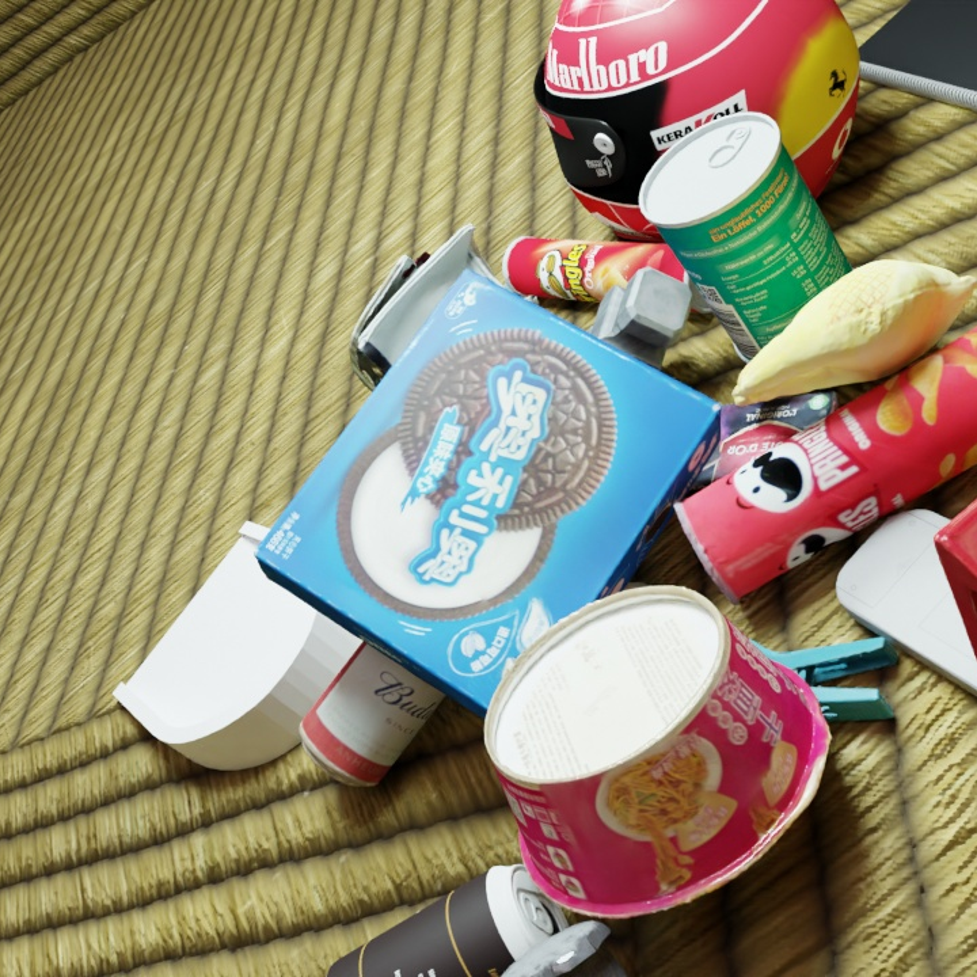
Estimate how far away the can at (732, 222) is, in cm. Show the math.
Edge pixels: (684, 136), (802, 308)
Real size ≈ 14.1 cm
Size in the image = √((802 - 684)² + (308 - 136)²) = 209 px
Focal length ≈ 1250 px
Depth = focal length · real size / size in the image = 1250 · 14.1 / 209 = 84.3 cm
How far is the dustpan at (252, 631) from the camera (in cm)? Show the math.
Edge pixels: (265, 528), (125, 709)
Real size ≈ 18.5 cm
Size in the image = √((265 - 125)² + (709 - 528)²) = 229 px
Depth = focal length · real size / size in the image = 1250 · 18.5 / 229 = 101.0 cm
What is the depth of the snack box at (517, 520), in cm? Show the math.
Edge pixels: (599, 338), (387, 655)
Real size ≈ 23.9 cm
Size in the image = √((599 - 387)² + (655 - 338)²) = 381 px
Depth = focal length · real size / size in the image = 1250 · 23.9 / 381 = 78.4 cm
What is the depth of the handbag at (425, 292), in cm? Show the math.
Edge pixels: (351, 356), (473, 241)
Real size ≈ 13.4 cm
Size in the image = √((473 - 351)² + (356 - 241)²) = 168 px
Depth = focal length · real size / size in the image = 1250 · 13.4 / 168 = 99.7 cm
